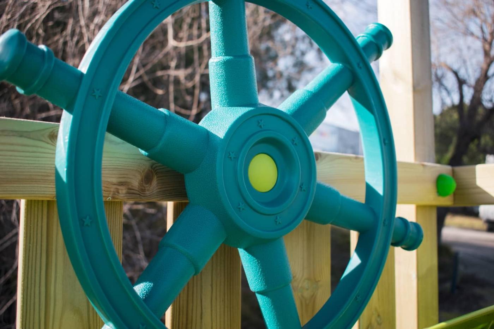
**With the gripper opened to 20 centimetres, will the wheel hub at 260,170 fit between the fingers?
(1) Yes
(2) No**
(1) Yes

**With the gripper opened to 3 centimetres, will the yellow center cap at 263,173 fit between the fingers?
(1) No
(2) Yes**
(1) No

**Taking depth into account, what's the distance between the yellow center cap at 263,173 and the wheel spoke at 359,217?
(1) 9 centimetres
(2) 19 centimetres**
(2) 19 centimetres

